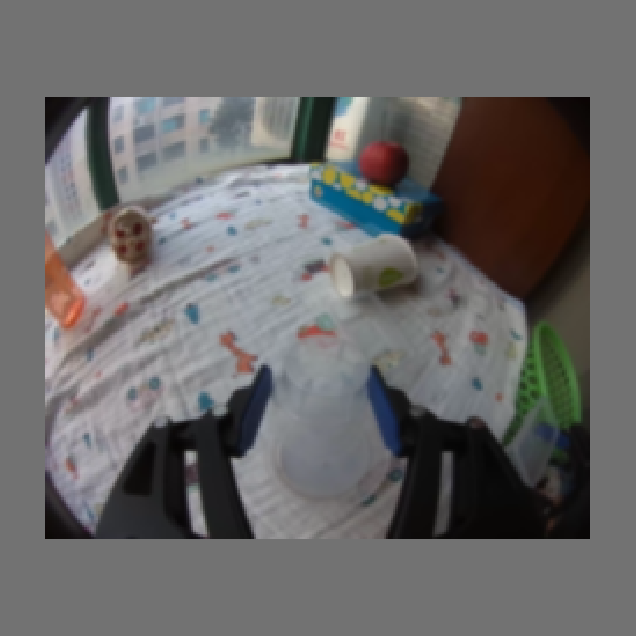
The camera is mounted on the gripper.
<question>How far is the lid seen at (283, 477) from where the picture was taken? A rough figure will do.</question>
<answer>126 millimetres</answer>
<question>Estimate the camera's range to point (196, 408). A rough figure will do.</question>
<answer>146 millimetres</answer>
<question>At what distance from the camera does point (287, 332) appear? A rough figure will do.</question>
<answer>205 millimetres</answer>
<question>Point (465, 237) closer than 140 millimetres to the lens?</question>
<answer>no</answer>
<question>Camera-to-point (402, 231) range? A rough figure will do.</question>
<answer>287 millimetres</answer>
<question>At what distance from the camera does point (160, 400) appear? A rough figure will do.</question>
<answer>140 millimetres</answer>
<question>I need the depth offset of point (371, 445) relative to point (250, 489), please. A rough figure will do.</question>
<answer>35 millimetres</answer>
